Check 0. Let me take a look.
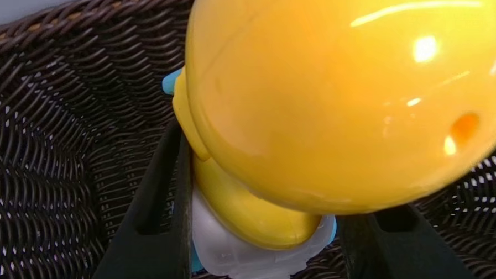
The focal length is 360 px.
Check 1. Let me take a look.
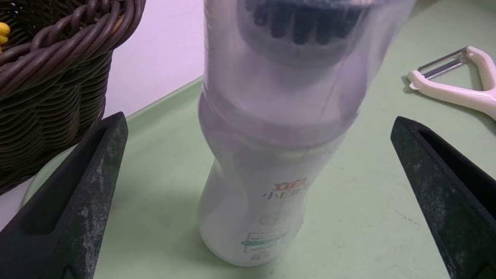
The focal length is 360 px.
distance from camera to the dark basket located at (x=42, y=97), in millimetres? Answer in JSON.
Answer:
{"result_mm": 132}
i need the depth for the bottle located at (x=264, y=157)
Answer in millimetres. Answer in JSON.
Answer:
{"result_mm": 89}
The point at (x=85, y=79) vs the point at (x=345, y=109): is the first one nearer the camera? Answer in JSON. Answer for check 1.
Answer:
{"result": false}
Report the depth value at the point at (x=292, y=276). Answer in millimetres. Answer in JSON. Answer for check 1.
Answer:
{"result_mm": 174}
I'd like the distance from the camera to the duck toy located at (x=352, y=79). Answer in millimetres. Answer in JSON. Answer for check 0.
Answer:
{"result_mm": 59}
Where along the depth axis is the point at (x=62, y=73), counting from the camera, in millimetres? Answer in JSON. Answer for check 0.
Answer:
{"result_mm": 189}
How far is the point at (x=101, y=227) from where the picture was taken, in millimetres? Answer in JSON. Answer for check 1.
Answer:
{"result_mm": 96}
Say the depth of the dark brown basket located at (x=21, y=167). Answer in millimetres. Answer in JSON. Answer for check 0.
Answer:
{"result_mm": 181}
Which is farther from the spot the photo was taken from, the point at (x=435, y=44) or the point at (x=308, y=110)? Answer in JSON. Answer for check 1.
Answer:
{"result": "point at (x=435, y=44)"}
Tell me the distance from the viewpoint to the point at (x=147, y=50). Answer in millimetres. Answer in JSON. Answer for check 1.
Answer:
{"result_mm": 260}
